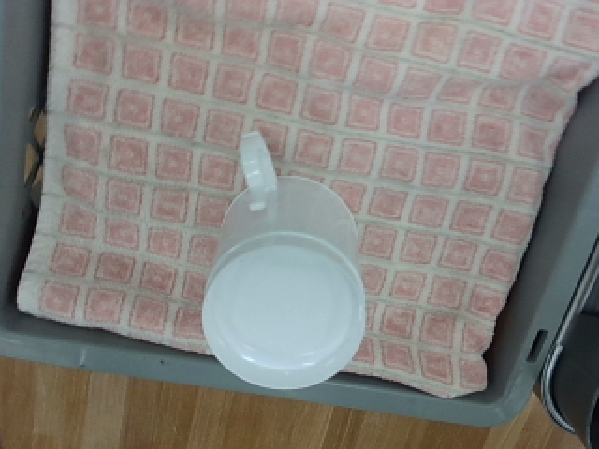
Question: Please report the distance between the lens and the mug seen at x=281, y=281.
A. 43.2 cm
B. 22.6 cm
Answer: B

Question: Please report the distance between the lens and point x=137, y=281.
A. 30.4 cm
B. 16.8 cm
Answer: A

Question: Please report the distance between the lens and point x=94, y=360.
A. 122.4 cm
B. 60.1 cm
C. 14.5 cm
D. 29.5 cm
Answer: D

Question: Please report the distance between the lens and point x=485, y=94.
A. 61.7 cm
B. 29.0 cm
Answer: B

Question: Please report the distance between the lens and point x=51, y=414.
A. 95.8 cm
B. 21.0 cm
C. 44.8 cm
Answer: C

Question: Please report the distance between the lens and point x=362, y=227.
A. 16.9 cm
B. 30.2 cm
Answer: B

